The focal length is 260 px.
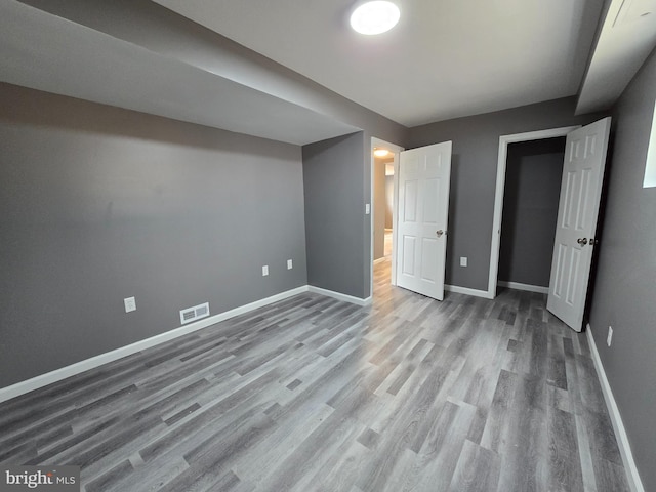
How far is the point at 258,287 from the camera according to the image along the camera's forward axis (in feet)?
10.9

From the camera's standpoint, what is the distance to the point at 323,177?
3459 mm

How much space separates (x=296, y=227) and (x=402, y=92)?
6.73ft

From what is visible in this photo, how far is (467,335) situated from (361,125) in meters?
2.48

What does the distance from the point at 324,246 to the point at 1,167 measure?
2.89 metres

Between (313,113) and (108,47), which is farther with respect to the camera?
(313,113)

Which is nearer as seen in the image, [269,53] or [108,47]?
[108,47]

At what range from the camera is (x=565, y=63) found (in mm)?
2057

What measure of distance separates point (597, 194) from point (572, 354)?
4.73ft

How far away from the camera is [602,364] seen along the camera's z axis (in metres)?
1.91

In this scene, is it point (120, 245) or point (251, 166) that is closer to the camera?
point (120, 245)

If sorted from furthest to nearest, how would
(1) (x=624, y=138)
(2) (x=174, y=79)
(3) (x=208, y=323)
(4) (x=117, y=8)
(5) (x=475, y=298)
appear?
(5) (x=475, y=298) > (3) (x=208, y=323) > (1) (x=624, y=138) > (2) (x=174, y=79) > (4) (x=117, y=8)

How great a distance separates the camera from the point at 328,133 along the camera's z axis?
3.04 meters

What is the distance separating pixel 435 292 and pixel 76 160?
3864mm

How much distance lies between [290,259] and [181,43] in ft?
8.44

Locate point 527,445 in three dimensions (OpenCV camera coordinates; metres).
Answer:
(1.07, 1.07, 1.40)

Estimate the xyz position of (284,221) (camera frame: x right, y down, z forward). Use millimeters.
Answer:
(-593, -328, 3537)

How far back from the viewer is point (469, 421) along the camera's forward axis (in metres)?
1.56

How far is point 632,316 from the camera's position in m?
1.49

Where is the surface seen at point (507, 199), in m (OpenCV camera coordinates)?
(2.62, -0.68, 3.79)

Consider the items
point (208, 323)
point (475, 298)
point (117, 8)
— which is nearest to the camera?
point (117, 8)

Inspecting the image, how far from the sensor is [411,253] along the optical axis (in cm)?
373

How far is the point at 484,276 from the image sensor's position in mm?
3488
